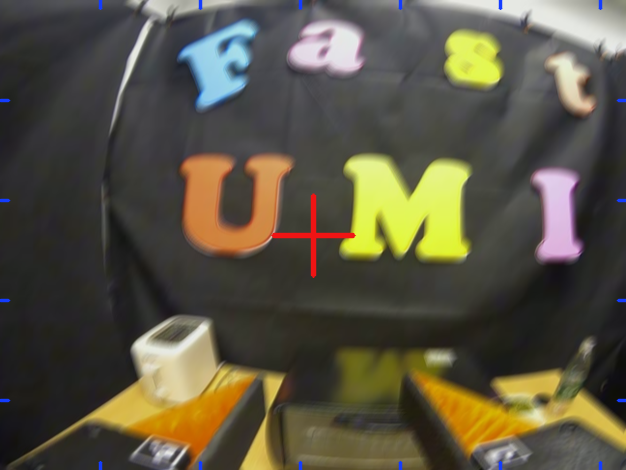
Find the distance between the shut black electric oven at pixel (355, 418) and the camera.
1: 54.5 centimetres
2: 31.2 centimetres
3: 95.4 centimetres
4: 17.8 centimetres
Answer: 2
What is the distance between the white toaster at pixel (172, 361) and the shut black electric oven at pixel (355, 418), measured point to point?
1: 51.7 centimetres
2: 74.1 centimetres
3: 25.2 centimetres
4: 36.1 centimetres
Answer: 4
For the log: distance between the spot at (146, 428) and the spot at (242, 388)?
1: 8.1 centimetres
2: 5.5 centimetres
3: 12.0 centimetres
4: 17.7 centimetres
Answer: 2
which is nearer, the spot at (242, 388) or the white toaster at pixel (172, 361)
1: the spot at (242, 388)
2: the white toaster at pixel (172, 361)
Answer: 1
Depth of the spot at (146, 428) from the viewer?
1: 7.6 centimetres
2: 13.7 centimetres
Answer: 1
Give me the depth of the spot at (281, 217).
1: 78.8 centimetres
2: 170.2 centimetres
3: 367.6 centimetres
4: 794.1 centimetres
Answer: 1
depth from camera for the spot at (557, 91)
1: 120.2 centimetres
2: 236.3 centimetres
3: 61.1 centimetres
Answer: 3
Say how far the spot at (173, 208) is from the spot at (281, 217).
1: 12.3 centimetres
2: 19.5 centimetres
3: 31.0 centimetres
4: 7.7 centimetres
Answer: 3
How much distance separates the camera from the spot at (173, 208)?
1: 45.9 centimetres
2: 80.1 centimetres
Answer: 2
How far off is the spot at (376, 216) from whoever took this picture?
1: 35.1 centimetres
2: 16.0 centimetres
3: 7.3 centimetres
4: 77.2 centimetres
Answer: 4
